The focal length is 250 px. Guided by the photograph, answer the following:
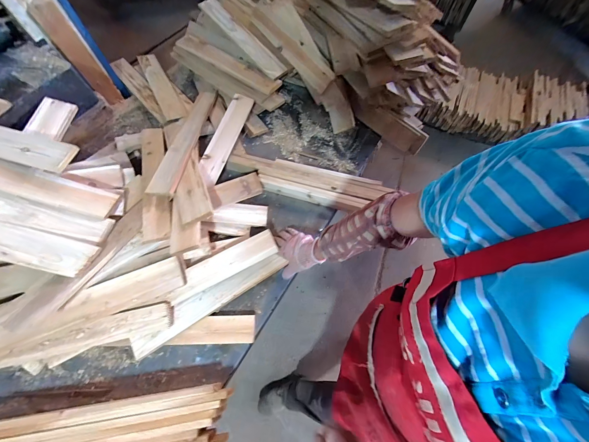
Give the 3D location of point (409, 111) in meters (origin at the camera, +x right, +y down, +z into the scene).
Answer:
(0.390, -0.374, 0.844)

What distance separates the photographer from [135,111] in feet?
3.296

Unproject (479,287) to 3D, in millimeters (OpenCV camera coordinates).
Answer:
(169, 60, 226)

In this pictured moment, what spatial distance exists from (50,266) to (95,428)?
34.7 cm

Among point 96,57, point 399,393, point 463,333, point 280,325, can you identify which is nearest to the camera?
point 463,333

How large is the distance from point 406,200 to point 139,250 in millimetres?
630

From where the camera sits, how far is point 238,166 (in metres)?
0.840

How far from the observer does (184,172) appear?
0.693 metres

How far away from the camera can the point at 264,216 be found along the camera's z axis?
776 millimetres

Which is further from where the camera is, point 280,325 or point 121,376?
point 280,325

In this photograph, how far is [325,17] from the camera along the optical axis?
88.5cm

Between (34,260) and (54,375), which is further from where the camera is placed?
(54,375)

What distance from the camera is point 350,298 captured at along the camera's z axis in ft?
4.354

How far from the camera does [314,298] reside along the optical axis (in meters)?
1.314

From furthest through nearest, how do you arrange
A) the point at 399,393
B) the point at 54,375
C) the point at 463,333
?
the point at 54,375 > the point at 399,393 > the point at 463,333

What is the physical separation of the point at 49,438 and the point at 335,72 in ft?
3.883

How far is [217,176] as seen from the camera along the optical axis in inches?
30.59

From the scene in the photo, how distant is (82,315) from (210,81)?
0.891 m

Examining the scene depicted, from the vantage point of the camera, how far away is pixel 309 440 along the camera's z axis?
41.09 inches

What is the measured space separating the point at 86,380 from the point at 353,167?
94.7 cm

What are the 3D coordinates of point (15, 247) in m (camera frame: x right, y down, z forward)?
(-0.597, 0.056, 0.532)

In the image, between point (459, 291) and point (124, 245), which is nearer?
point (459, 291)

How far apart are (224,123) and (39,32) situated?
590 millimetres
